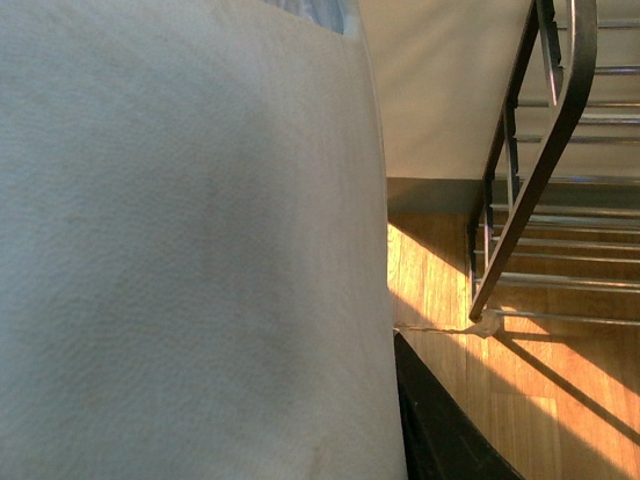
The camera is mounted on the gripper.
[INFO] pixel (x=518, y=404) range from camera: 26 in
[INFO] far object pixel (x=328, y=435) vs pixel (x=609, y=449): pixel (x=609, y=449)
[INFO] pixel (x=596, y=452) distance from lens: 24 in
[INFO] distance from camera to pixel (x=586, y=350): 26 in
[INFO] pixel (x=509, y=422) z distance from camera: 25 in
